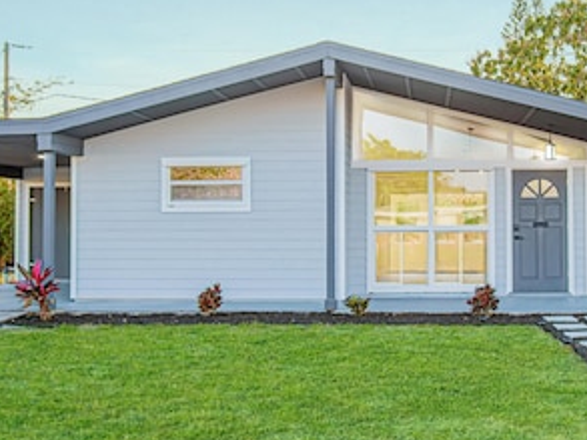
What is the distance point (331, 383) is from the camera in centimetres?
575

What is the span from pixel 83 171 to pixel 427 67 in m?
5.04

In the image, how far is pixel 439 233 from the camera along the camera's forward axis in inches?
432

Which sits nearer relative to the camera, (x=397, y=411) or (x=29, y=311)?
(x=397, y=411)

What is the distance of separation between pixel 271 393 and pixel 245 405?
357 millimetres

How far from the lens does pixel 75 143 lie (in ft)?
35.7

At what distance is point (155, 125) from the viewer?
36.3ft

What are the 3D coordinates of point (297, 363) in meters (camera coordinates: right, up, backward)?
(0.05, -1.18, -6.58)

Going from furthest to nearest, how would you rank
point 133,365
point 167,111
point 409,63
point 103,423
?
1. point 167,111
2. point 409,63
3. point 133,365
4. point 103,423

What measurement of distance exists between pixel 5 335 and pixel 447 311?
4.90m

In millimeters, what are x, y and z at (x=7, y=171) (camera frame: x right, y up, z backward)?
(-5096, 898, -14809)

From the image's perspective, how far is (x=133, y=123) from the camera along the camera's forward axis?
10929 millimetres

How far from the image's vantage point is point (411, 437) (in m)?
4.26

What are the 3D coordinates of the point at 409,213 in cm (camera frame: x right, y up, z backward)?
(164, 10, -1098)

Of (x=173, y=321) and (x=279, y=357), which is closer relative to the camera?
(x=279, y=357)

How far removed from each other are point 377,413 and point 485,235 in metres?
6.53

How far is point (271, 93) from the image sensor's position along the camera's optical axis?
10.7 meters

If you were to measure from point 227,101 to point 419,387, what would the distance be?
20.5 ft

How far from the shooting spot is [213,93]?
10.3m

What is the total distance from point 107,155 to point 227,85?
7.62 ft

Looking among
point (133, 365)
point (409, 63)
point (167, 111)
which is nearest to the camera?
point (133, 365)

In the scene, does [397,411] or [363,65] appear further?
[363,65]

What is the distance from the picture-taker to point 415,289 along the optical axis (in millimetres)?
11005
